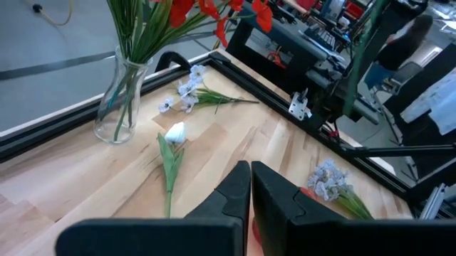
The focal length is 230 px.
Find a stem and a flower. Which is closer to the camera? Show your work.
Stem: at (169, 192), depth: about 33.1 cm
Flower: at (174, 136), depth: about 38.8 cm
Comparison: 33.1 < 38.8
Closer to the camera: stem
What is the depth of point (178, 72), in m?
0.560
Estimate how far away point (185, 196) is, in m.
0.345
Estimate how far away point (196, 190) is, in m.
0.361
